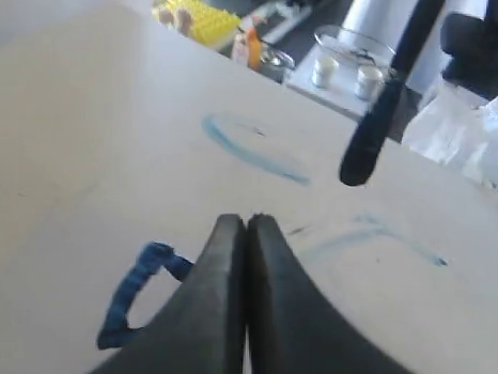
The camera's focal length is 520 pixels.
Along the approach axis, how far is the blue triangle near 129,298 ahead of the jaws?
272 mm
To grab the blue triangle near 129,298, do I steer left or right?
Left
